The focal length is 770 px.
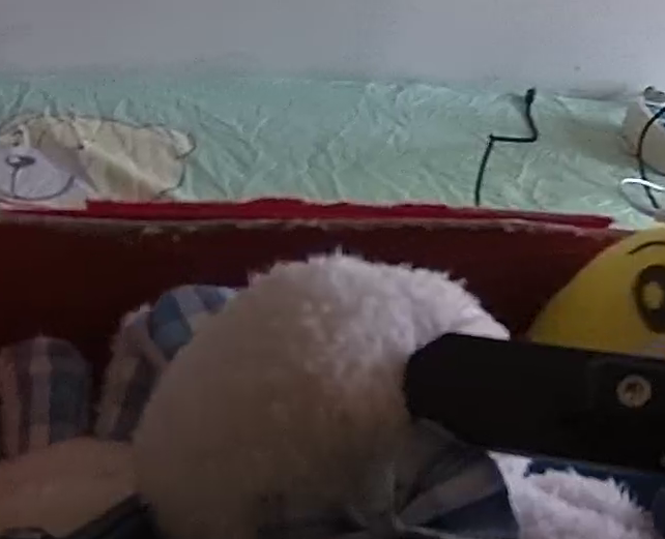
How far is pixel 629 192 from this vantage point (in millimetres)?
577

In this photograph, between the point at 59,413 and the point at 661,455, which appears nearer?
the point at 661,455

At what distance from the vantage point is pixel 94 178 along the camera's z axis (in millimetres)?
463

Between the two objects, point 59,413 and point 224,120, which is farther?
point 224,120

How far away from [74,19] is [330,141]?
0.229 m

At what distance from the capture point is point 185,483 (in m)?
0.120

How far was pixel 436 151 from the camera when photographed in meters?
0.578

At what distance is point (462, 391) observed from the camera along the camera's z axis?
0.119 metres

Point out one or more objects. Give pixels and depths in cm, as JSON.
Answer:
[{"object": "checked bow", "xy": [396, 532], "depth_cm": 11.6}, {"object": "green cloth", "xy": [302, 133], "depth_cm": 56.3}, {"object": "white rabbit", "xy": [323, 413], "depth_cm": 11.9}]

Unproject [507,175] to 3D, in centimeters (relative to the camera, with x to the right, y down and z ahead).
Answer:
(13.0, -7.2, 56.9)

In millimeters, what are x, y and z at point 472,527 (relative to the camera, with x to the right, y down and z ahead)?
(21, 40, 115)

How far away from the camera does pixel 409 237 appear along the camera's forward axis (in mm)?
245

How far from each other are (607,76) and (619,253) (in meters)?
0.573

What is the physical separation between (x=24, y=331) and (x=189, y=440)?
13.1 centimetres

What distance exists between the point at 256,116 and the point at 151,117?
79mm

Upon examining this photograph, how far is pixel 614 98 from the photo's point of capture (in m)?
0.754

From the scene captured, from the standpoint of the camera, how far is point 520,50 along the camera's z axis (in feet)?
2.264

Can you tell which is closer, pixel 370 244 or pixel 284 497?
pixel 284 497
